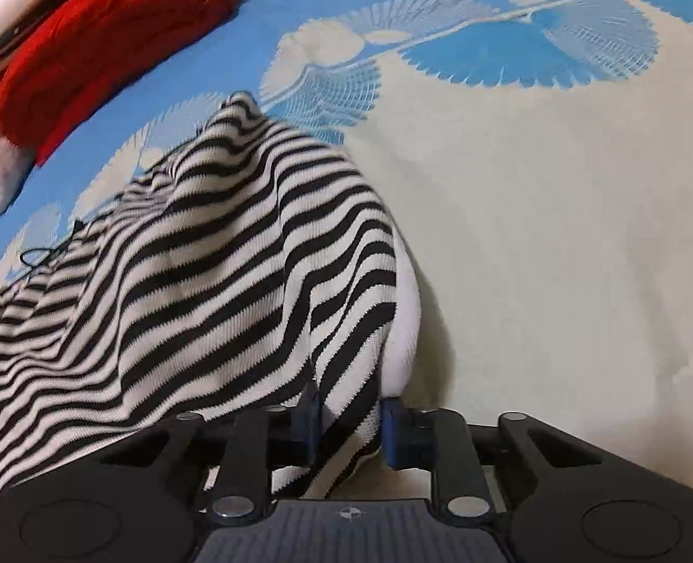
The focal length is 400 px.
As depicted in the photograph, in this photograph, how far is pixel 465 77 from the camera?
0.921ft

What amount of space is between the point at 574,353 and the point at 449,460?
0.118 m

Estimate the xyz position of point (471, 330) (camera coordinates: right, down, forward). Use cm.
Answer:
(5.8, 2.3, 18.0)

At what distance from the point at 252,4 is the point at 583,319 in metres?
0.796

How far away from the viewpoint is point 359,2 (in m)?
0.448

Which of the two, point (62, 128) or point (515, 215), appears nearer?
point (515, 215)

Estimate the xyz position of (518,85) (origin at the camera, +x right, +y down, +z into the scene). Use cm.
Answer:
(12.8, -14.9, 25.6)

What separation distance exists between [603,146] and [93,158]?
65.9 cm

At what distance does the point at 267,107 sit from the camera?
0.363 metres

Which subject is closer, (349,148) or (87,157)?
(349,148)

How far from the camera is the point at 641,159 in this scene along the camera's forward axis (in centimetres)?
18.7

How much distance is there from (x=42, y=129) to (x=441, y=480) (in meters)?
0.975

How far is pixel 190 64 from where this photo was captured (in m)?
0.563

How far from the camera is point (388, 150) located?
0.262m

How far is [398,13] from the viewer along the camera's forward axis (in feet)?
1.276

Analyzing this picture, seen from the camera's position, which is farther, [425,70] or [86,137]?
[86,137]

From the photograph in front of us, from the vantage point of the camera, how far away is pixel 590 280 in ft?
0.552

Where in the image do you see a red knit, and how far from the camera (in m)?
(105,30), 0.536 m
